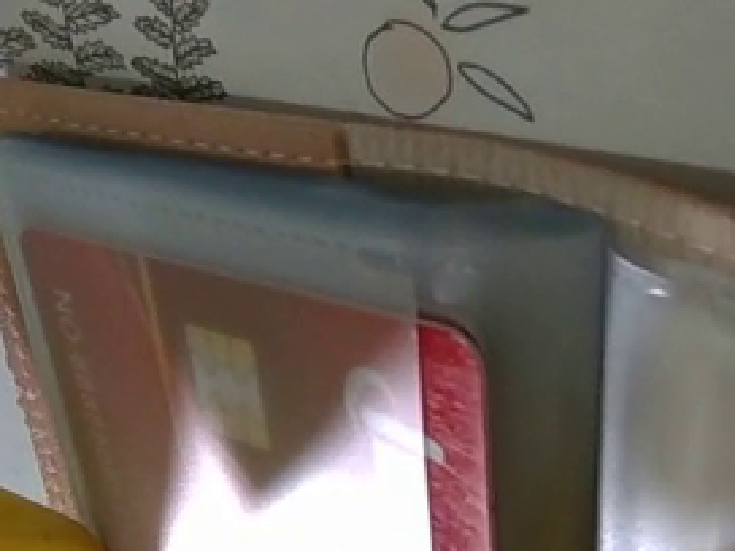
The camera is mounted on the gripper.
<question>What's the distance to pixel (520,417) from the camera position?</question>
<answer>about 3.0 inches</answer>
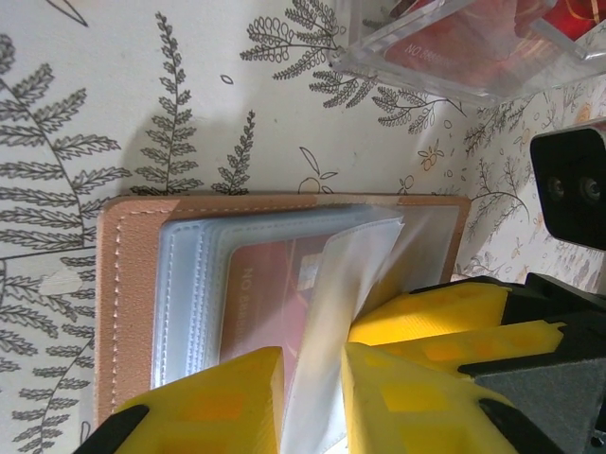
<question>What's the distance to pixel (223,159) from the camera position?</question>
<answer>about 3.6 inches</answer>
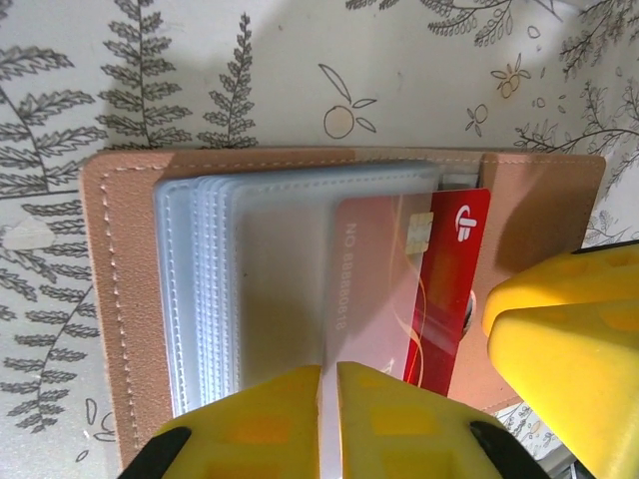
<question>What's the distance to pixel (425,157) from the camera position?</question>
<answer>about 4.2 inches</answer>
